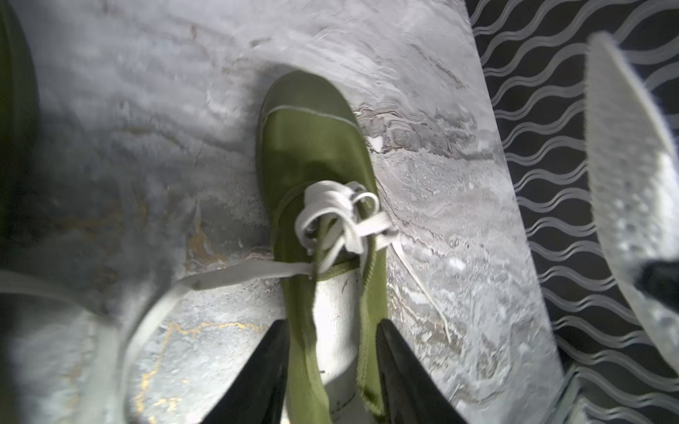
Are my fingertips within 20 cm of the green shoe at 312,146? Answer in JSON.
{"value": true}
